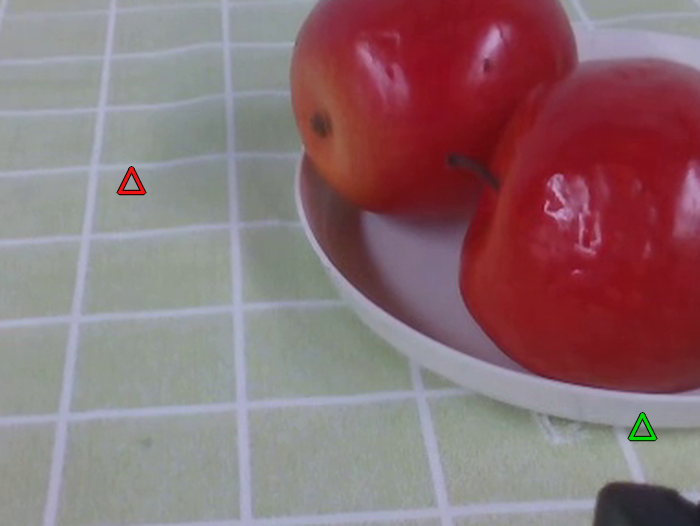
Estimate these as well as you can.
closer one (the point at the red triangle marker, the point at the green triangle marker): point at the green triangle marker
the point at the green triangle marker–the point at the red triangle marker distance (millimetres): 189
